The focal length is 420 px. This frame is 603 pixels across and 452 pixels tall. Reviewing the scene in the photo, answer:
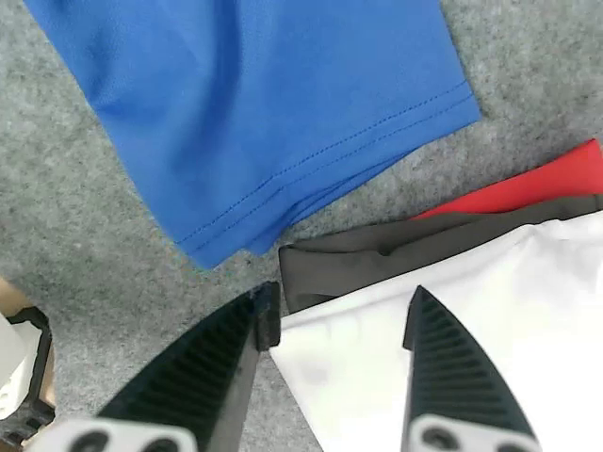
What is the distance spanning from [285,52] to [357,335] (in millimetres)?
132

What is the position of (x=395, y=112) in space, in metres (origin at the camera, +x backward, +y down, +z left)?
(-0.206, -0.055, -0.041)

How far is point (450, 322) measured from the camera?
113mm

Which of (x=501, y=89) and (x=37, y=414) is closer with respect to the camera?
(x=501, y=89)

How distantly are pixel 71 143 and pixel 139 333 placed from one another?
0.11 m

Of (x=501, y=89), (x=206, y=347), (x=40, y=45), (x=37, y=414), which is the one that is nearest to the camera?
(x=206, y=347)

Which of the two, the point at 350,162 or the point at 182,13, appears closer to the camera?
the point at 182,13

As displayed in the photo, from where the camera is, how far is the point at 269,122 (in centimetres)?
20.2

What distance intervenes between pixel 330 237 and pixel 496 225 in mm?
79

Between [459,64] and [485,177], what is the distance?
60 millimetres

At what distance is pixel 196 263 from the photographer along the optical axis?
21.7 centimetres

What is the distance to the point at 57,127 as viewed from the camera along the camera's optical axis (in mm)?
194

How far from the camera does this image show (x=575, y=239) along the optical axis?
187 mm

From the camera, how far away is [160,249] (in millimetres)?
222

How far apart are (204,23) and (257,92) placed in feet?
0.12

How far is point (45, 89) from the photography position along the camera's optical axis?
18.7 cm

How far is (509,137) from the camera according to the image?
216 millimetres

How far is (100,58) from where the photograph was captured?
184 millimetres

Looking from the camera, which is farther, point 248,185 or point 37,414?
point 37,414

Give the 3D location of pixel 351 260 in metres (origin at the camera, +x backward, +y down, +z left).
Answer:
(-0.205, 0.016, -0.020)

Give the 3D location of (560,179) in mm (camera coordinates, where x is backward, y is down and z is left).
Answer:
(-214, -24, -125)

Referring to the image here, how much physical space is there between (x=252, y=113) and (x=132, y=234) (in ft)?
0.29

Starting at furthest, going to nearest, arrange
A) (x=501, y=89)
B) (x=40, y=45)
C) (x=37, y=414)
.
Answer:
(x=37, y=414) > (x=501, y=89) > (x=40, y=45)
